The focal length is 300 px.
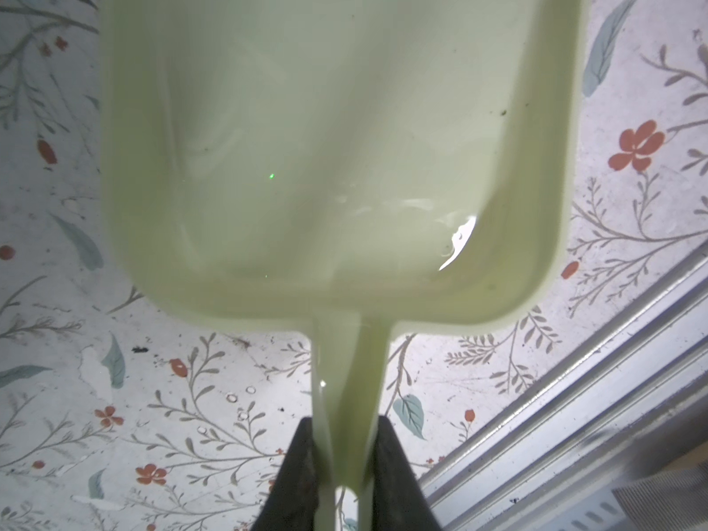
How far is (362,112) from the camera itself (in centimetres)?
10.8

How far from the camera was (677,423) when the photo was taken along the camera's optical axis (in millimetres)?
171

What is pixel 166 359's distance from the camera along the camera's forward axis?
0.146 meters

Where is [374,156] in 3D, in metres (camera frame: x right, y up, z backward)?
(0.007, 0.038, -0.112)

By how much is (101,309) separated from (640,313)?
25.5cm

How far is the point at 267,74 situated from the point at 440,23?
0.198ft

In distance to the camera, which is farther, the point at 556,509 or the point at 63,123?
the point at 556,509

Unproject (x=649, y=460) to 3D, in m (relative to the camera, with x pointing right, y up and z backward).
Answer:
(0.172, -0.106, -0.181)

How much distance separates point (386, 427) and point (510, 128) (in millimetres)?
105

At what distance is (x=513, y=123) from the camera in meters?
0.109

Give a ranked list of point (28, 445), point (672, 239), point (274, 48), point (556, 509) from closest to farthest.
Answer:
point (274, 48), point (672, 239), point (28, 445), point (556, 509)

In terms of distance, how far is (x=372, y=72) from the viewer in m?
0.104

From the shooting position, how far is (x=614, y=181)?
0.406 feet

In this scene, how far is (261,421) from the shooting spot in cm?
16.4

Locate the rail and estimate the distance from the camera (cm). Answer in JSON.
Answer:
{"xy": [610, 405], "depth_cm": 17.1}

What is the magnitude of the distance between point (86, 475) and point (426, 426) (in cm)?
20.5

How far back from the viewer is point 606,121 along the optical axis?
0.379 feet

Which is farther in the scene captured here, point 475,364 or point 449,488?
point 449,488
